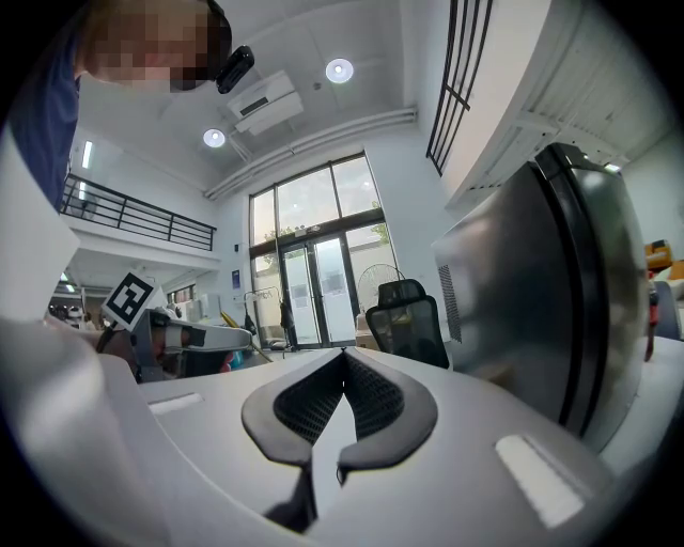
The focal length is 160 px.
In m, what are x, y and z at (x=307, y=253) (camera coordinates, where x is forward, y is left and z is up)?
(3.570, 0.823, 0.363)

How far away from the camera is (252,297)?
144.25 inches

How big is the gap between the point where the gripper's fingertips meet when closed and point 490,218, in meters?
0.264

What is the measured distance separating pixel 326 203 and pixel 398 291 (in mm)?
3155

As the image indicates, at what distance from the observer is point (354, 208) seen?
11.227 ft

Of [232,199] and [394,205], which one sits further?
[232,199]

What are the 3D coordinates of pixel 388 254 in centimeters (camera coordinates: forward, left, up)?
(316.6, -90.0, 30.2)

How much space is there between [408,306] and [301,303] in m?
2.842

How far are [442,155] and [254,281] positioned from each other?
500.4 centimetres

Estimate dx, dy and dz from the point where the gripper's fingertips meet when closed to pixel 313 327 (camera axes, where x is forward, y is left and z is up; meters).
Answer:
(3.238, 0.644, -1.198)

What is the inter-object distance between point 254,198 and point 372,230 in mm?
3630

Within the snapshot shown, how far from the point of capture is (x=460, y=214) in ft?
8.368

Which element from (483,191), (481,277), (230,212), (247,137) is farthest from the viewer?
(230,212)

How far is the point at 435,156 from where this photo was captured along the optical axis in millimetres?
2566

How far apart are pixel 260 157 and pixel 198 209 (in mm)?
2354

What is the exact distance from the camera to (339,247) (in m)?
3.421

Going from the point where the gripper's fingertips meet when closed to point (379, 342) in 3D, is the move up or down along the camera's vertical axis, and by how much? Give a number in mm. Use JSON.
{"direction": "down", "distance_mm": 400}

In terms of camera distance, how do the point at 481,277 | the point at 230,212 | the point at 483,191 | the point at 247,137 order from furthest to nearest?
the point at 230,212 → the point at 247,137 → the point at 483,191 → the point at 481,277

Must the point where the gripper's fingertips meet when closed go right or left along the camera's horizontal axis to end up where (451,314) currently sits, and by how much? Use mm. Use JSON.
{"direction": "right", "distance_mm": 286}

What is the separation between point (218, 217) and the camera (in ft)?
13.505

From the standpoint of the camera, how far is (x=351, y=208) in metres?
3.438

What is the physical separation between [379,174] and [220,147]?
4.427m

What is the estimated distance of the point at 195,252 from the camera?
319.3 centimetres

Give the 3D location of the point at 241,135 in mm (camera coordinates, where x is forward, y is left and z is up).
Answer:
(3002, 2649, 3478)

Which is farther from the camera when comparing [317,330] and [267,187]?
[267,187]

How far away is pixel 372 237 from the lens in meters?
3.290

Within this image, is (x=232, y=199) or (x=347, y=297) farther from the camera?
(x=232, y=199)
